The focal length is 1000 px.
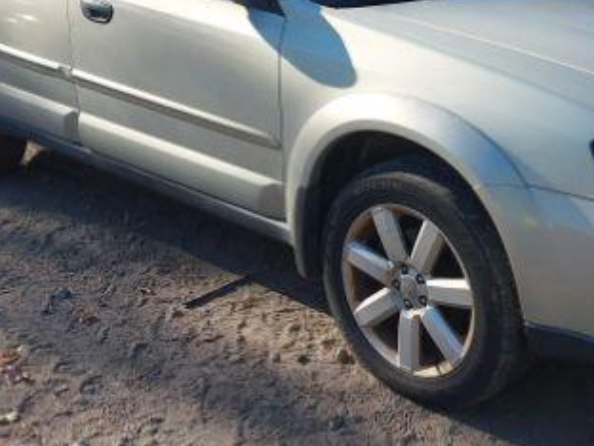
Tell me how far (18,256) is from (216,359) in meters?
1.29

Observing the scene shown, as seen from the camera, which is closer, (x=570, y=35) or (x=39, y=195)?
(x=570, y=35)

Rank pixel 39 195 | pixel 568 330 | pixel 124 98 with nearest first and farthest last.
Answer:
pixel 568 330
pixel 124 98
pixel 39 195

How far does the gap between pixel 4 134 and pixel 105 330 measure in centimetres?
155

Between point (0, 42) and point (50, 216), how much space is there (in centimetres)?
81

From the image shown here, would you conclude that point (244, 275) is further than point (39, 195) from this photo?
No

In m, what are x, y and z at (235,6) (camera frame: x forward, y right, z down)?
(3.42, -0.21, -0.74)

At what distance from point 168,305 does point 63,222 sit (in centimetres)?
104

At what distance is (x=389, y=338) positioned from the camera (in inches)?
128

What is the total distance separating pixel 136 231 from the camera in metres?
4.57

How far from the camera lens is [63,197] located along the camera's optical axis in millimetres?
5006

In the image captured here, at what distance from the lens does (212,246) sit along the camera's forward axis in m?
4.39

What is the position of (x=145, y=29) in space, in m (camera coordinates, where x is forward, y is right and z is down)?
(3.72, -0.55, -0.71)

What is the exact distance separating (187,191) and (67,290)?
2.17ft

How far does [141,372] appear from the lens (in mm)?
3464

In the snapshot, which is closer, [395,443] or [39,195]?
[395,443]

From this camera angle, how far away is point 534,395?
319 centimetres

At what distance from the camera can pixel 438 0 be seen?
131 inches

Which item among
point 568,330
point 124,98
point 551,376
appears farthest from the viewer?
point 124,98

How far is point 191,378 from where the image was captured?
134 inches

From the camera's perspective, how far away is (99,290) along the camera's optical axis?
4.05 metres

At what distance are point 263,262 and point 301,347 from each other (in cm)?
74

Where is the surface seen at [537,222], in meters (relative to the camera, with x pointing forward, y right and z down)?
(2.61, 0.63, 0.00)
